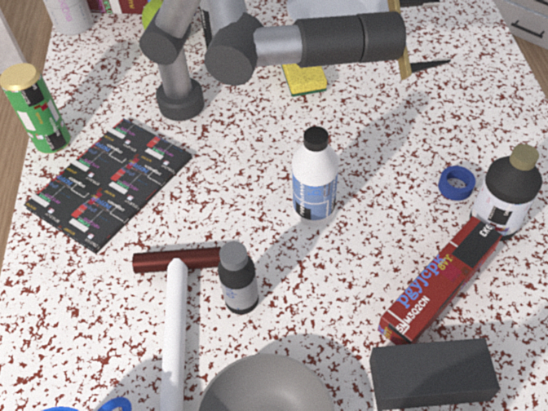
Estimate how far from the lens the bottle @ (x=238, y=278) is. 63.2 cm.
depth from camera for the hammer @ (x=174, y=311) 67.8 cm.
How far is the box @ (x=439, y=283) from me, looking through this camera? 66.9 cm.
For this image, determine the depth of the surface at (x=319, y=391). 60.5 cm.
